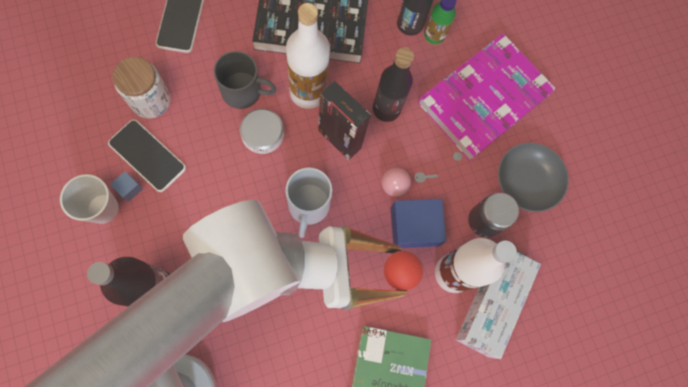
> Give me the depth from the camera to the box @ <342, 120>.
99.3 centimeters.
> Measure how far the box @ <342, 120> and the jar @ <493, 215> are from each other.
32.1 centimeters.
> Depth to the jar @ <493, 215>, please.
103.2 centimeters.
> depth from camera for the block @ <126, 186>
107.5 centimeters.
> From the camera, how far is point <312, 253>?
76.4 centimeters.
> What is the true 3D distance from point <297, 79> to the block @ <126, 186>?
37.9 centimeters.
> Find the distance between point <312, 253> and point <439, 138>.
51.2 centimeters.
